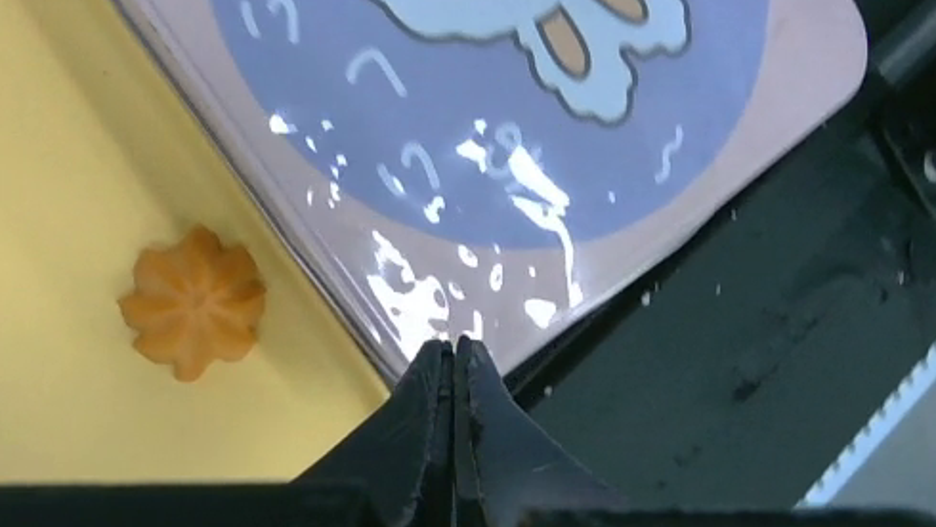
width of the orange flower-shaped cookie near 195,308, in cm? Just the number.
4.0
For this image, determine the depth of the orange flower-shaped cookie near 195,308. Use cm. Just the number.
22.4
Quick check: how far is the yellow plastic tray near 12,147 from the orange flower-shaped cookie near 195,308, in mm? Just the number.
69
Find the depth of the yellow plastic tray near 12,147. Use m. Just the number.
0.214
